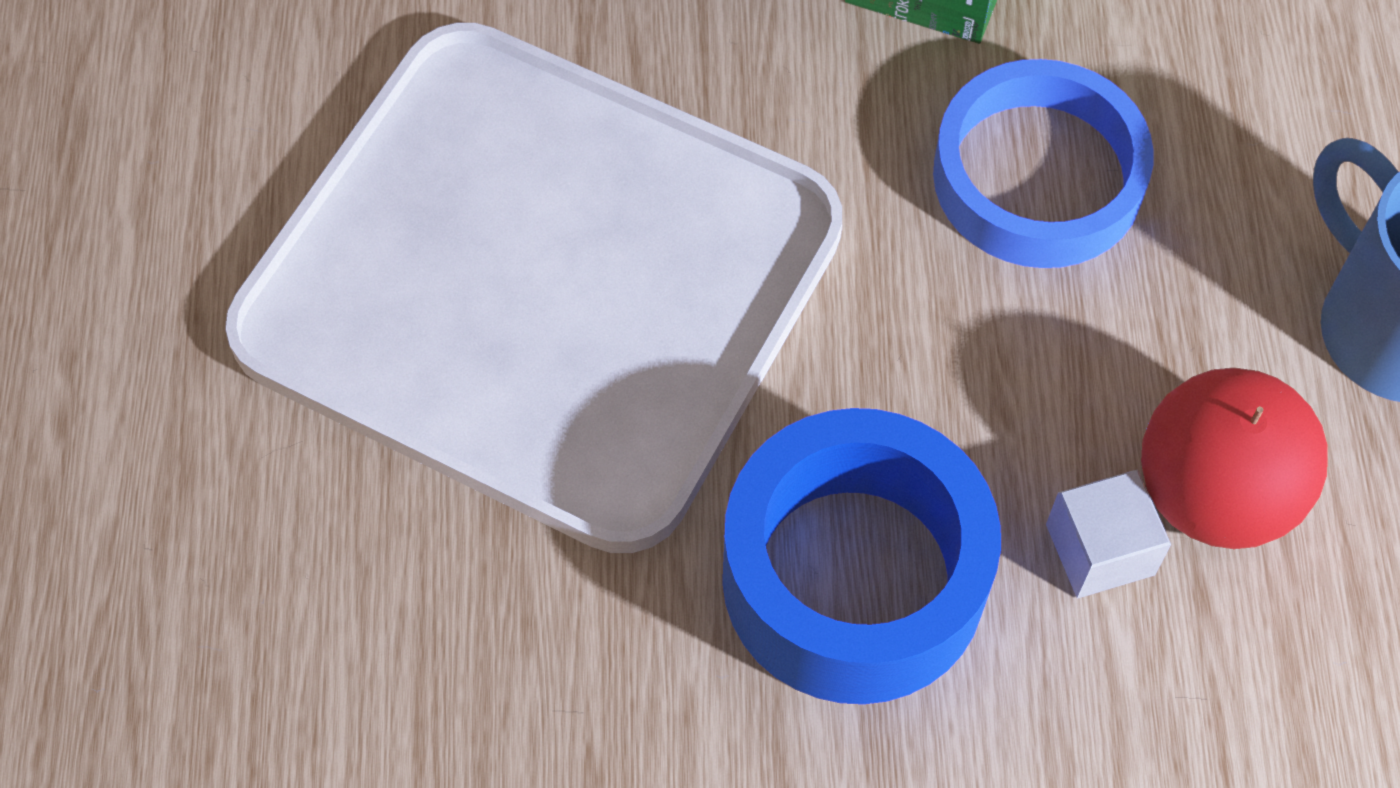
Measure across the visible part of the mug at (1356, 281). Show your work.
Actual span ≈ 10.3 cm
Edges: (1356, 139), (1356, 383)
Span in pixels = 383 - 139 = 244 px
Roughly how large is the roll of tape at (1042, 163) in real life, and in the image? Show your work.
Actual span ≈ 9.2 cm
Edges: (938, 137), (1146, 189)
Span in pixels = √((1146 - 938)² + (189 - 137)²) = 214 px
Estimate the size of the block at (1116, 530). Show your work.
Actual span ≈ 4.3 cm
Edges: (1056, 548), (1159, 518)
Span in pixels = √((1159 - 1056)² + (548 - 518)²) = 107 px
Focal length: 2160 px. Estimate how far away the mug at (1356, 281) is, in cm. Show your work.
Depth = focal length × actual span / span in pixels = 2160 × 10.3 / 244 = 91.2 cm
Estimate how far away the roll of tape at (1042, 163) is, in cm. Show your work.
Depth = focal length × actual span / span in pixels = 2160 × 9.2 / 214 = 92.9 cm
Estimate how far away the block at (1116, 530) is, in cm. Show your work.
Depth = focal length × actual span / span in pixels = 2160 × 4.3 / 107 = 86.8 cm
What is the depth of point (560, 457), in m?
0.893
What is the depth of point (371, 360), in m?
0.912
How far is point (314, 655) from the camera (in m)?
0.856
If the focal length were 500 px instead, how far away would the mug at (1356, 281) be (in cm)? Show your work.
Depth = focal length × actual span / span in pixels = 500 × 10.3 / 244 = 21.1 cm
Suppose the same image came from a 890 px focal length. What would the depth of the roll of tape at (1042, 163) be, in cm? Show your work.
Depth = focal length × actual span / span in pixels = 890 × 9.2 / 214 = 38.3 cm
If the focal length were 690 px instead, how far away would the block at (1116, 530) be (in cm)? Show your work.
Depth = focal length × actual span / span in pixels = 690 × 4.3 / 107 = 27.7 cm
